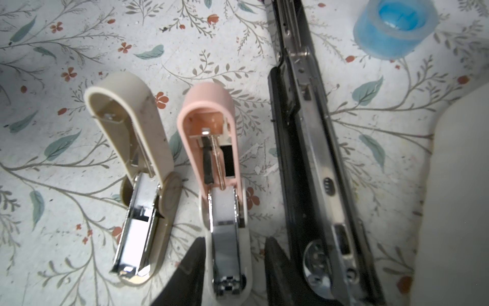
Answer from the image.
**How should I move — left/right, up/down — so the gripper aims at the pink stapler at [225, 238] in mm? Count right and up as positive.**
(-5, 3)

